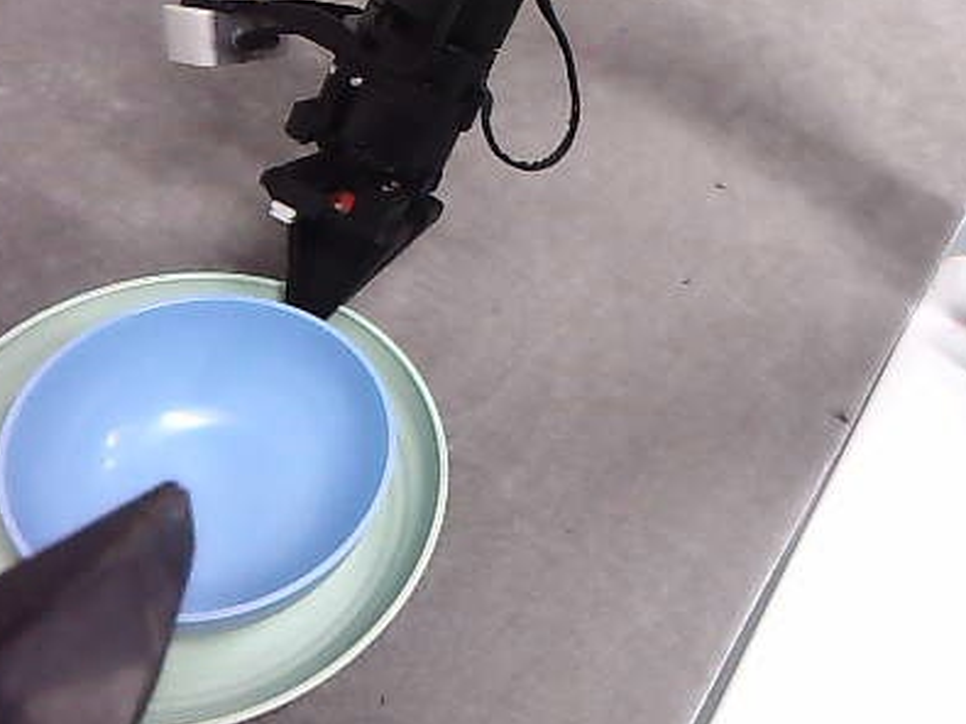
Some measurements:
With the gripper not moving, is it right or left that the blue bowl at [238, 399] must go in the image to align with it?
Right
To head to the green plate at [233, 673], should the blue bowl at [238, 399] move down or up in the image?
Down
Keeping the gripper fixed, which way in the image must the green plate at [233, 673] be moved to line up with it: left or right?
Right
